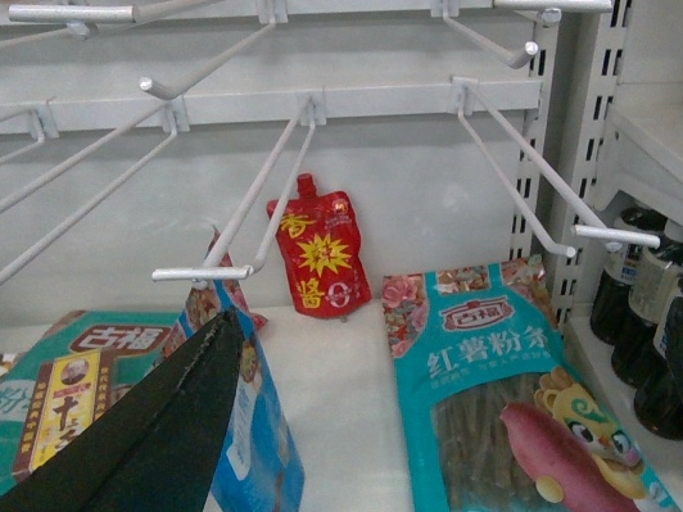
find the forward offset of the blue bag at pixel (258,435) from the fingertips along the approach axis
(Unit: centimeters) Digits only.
16.5
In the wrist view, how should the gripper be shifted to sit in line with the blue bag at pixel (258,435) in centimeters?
left by 11.1 / down by 25.2
